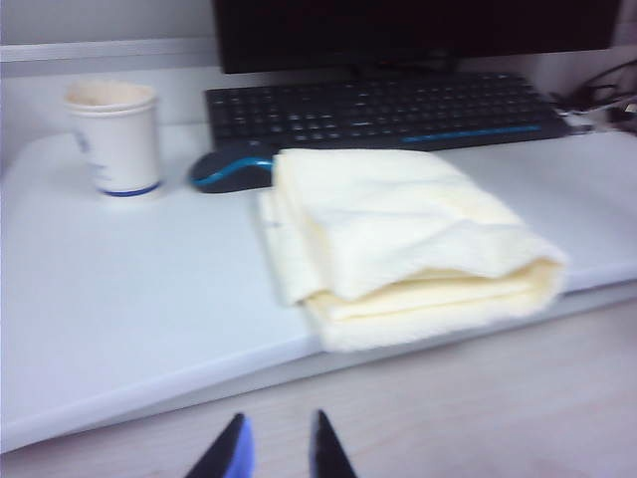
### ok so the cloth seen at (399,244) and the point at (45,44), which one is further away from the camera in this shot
the point at (45,44)

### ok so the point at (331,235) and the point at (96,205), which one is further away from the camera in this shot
the point at (96,205)

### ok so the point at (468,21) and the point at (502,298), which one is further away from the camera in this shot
the point at (468,21)

